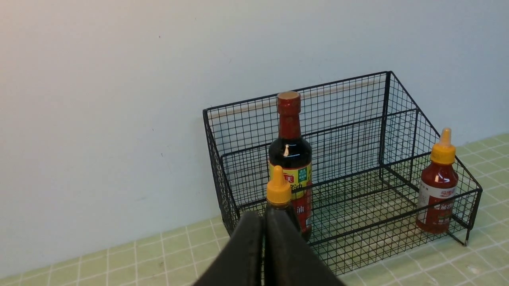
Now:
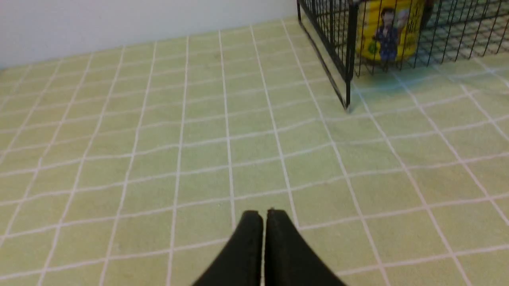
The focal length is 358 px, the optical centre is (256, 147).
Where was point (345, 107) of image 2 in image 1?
out of view
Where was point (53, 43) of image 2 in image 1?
[16, 263]
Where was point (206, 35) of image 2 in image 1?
[150, 240]
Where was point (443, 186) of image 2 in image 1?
out of view
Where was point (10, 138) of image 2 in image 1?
out of view
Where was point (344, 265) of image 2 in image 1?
out of view
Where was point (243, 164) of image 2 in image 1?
out of view
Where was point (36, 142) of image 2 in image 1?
out of view
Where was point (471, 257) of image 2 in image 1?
out of view
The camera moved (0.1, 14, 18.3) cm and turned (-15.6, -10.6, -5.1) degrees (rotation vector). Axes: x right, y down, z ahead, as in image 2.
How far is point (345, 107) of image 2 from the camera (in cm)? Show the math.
Match in image 1: out of view, so can't triangulate
Estimated depth ≈ 36.8 cm
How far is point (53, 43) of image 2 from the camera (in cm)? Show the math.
Match in image 1: (16, 263)
Lens distortion: small
Without the rotation = (16, 263) rotated by (15.6, 10.6, 5.1) degrees = (105, 140)
Disparity in y = 140 - 43 = 97 px
Pixels from centre = 140 - 147 = -7 px
Depth = (focal length * move down - pixels from centre * move ahead) / disparity = (358 * 14 - (-7) * 18.3) / 97 = (5012 - (-128.1)) / 97 = 5140.1 / 97 = 53.0 cm
